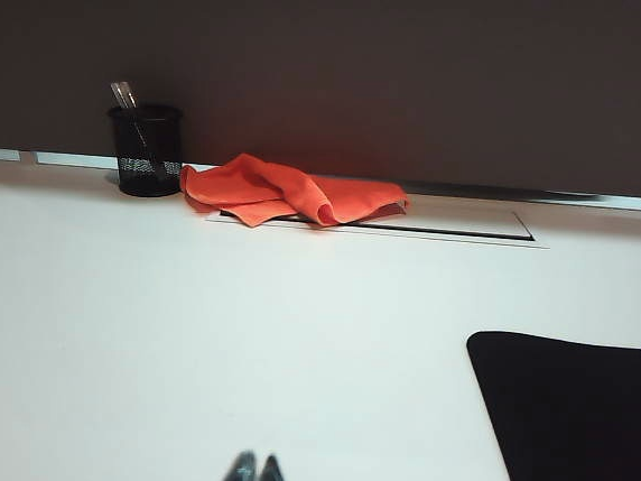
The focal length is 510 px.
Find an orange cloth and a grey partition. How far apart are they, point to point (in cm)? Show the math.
Orange cloth: pixel (287, 193), depth ≈ 64.0 cm
Grey partition: pixel (388, 79), depth ≈ 64.2 cm
Gap in the image plane ≈ 19.2 cm
Depth gap = 64.2 − 64.0 = 0.2 cm
Straight-line distance = √(gap in the image plane² + depth gap²) = √(19.2² + 0.2²) = 19.2 cm
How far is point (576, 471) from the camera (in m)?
0.30
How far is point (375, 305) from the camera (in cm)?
45.6
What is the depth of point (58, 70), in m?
0.68
